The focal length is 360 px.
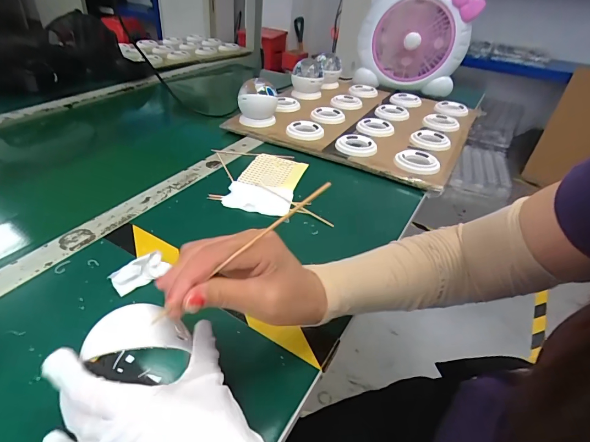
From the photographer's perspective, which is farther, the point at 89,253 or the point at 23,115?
the point at 23,115

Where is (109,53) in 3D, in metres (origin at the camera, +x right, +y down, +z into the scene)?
(-0.525, -0.472, 0.965)

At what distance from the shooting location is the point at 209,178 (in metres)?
0.552

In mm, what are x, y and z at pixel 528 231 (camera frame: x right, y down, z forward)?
(187, 8, 308)

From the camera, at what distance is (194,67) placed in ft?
3.892

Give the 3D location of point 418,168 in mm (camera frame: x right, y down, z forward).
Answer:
(201, -87, 610)

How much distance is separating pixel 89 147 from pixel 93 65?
315 millimetres

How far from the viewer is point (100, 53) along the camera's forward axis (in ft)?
3.171

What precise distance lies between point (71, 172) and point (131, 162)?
15.1 centimetres

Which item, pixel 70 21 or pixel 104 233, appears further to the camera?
pixel 70 21

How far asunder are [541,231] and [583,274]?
4.3 cm

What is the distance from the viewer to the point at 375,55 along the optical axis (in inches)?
42.14

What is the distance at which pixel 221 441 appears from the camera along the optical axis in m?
0.211

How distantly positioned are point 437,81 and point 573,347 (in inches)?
37.97

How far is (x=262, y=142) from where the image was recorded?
2.263ft

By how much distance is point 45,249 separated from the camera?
1.292ft

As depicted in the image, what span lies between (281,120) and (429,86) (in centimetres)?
47.7

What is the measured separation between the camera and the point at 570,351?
206mm

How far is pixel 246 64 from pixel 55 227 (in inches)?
37.28

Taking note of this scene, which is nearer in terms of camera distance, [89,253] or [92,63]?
[89,253]

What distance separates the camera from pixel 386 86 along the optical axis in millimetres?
1039

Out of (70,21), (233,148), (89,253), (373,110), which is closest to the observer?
(89,253)

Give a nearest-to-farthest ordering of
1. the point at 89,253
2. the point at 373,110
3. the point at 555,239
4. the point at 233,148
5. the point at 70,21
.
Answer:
the point at 555,239
the point at 89,253
the point at 233,148
the point at 373,110
the point at 70,21
